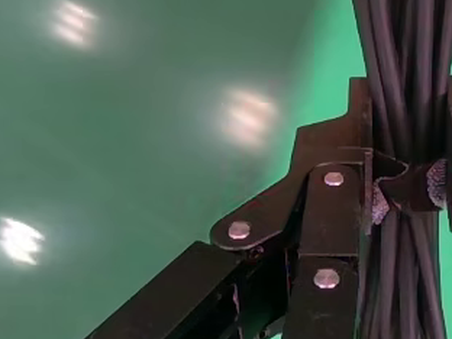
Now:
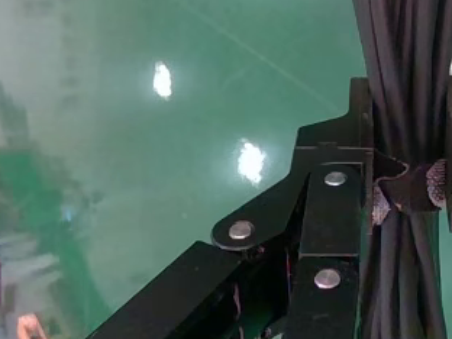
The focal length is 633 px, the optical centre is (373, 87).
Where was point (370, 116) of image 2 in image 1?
on the gripper
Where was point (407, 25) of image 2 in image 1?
moved
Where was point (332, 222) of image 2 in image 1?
on the gripper
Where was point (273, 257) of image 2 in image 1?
on the gripper
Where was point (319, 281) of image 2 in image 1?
on the gripper
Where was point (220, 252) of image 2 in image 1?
on the gripper
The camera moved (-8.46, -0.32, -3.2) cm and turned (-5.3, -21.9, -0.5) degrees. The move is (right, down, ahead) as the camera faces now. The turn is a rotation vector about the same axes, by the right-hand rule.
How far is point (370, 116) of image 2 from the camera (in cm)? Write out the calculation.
In image 1: it moves with the camera, so can't triangulate
Depth by eye ≈ 15.4 cm
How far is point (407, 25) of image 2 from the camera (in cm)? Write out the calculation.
In image 1: it moved, so can't triangulate
Depth by eye ≈ 15.2 cm
